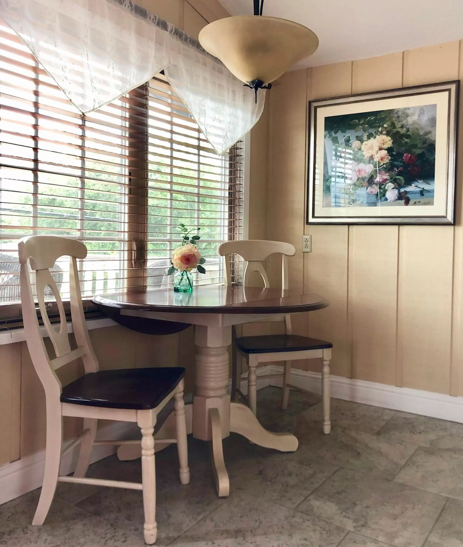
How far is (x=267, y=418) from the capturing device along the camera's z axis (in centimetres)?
277

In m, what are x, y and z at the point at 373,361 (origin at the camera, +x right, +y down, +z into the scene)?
(0.89, 0.55, 3.04)

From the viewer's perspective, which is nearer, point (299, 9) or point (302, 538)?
point (302, 538)

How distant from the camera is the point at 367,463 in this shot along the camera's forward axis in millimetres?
2223

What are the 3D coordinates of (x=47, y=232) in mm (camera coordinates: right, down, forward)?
(-768, -170, 2018)

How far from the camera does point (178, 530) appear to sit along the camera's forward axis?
167cm

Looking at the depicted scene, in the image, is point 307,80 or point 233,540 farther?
point 307,80

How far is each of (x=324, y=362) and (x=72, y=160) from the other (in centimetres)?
159

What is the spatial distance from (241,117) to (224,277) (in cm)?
97

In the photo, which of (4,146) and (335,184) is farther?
(335,184)

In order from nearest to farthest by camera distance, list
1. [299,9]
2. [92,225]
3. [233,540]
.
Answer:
[233,540] → [92,225] → [299,9]

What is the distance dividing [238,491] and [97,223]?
131cm

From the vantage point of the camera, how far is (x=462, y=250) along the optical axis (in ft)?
8.96

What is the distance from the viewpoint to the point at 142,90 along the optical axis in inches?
94.8

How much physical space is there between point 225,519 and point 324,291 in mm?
1773

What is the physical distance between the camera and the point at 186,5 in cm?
264

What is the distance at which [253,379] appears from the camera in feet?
7.97

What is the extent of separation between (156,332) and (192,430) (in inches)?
18.9

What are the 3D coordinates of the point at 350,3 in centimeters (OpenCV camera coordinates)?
(64, -145, 260)

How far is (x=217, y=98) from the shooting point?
2.74 m

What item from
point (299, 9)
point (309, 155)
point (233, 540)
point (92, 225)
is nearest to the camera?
point (233, 540)

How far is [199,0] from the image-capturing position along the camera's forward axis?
8.93 ft

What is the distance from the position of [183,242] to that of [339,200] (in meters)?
1.23
